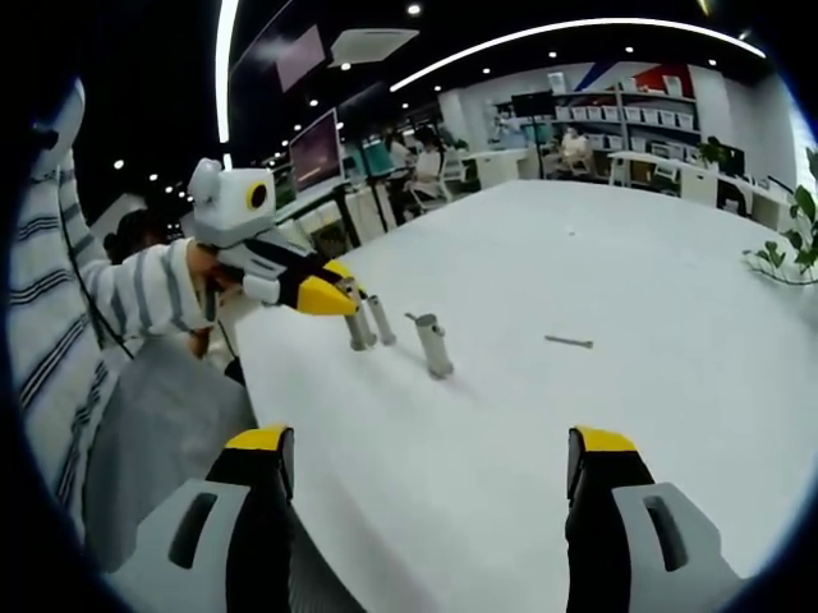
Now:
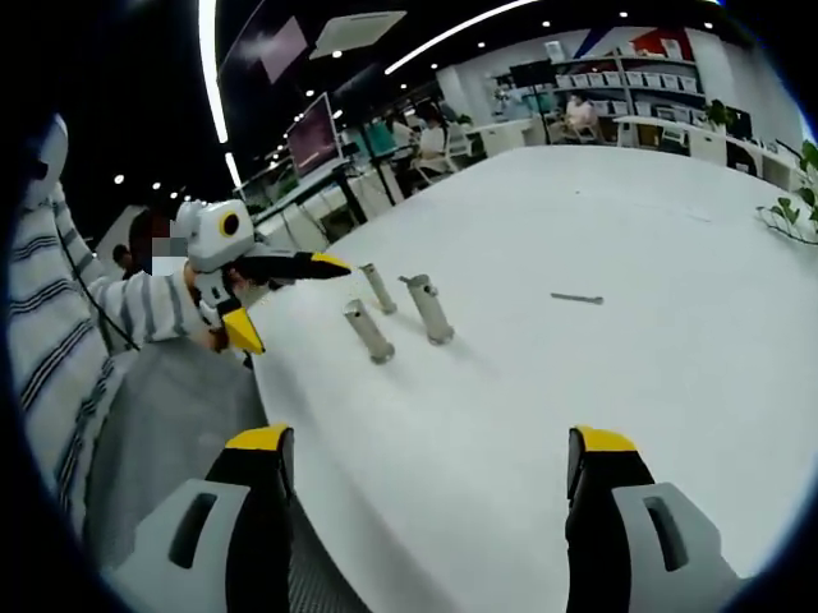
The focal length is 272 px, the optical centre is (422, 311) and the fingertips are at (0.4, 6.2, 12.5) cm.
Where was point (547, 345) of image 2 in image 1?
[541, 384]
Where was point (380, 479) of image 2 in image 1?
[379, 498]
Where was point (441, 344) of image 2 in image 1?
[441, 378]
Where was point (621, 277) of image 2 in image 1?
[611, 322]
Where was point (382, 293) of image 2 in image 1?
[383, 323]
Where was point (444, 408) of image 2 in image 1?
[443, 438]
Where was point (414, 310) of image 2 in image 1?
[418, 346]
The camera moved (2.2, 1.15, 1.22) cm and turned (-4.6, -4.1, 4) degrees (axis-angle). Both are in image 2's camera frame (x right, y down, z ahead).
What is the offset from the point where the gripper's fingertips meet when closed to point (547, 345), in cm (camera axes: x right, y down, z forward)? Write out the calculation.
Match in image 1: (541, 384)
Lens distortion: too large to triangulate
Depth ~ 19.9 cm
Right of the camera ~ 10.0 cm
Down from the camera ~ 2.7 cm
From the fingertips = (right, down, depth) - fingertips = (10.0, 2.7, 19.9) - (0.4, 6.2, 12.5) = (9.6, -3.5, 7.4) cm
Would the fingertips close on that exact spot? no
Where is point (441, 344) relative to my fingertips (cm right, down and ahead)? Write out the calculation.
Match in image 1: (441, 378)
Lens distortion: small
With the camera's turn undone = (441, 378) rotated by (4.6, 4.1, -4) degrees = (464, 354)
Disparity in x = 464 - 441 = 23 px
Pixels from centre = 464 - 422 = 42 px
Depth = (focal length * move right - pixels from centre * move ahead) / disparity = (272 * 2.2 - 42 * 1.22) / 23 = (598.4 - 51.24) / 23 = 547.16 / 23 = 23.8 cm
Right of the camera = (x - centre x) * depth / focal length = (441 - 422) * 23.8 / 272 = 1.7 cm
Down from the camera = (y - centre y) * depth / focal length = (344 - 311) * 23.8 / 272 = 2.9 cm
From the fingertips = (right, down, depth) - fingertips = (1.7, 2.9, 23.8) - (0.4, 6.2, 12.5) = (1.3, -3.3, 11.3) cm
Would the fingertips close on that exact spot? no
